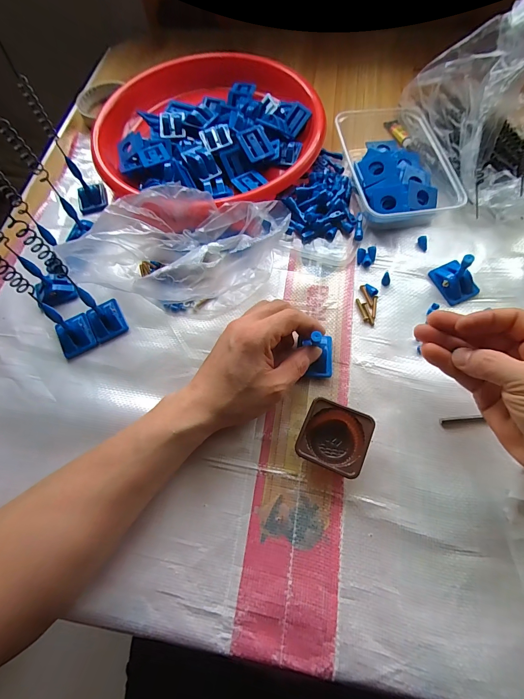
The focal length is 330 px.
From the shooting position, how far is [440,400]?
29.9 cm

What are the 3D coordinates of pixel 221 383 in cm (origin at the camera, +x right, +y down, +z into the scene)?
(-3.2, 2.7, 26.2)

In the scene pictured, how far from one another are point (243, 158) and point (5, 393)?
0.388 meters

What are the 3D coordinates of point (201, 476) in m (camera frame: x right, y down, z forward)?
(-0.053, 0.111, 0.288)

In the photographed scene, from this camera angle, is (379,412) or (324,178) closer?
(379,412)

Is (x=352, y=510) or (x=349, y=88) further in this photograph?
(x=349, y=88)

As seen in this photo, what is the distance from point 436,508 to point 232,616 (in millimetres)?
180

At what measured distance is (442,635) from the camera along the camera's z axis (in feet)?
0.770

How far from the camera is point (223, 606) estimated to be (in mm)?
250

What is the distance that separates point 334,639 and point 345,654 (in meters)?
0.011

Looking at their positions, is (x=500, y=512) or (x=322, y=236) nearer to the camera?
(x=500, y=512)

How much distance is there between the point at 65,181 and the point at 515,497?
0.626 m

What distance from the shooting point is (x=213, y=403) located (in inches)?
10.32

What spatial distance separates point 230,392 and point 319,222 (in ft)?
0.773

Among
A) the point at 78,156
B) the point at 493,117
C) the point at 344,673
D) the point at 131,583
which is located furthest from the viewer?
the point at 78,156

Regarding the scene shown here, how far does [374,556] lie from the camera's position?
25.7 cm

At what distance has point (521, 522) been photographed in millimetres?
257

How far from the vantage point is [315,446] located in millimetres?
292

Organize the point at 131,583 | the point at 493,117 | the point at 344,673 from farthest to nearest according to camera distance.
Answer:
the point at 493,117, the point at 131,583, the point at 344,673

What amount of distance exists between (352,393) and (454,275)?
0.165 metres

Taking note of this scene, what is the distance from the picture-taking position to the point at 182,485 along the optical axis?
285 millimetres

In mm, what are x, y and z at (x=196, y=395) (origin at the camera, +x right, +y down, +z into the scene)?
(-53, 38, 269)

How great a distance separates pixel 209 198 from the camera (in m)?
0.358
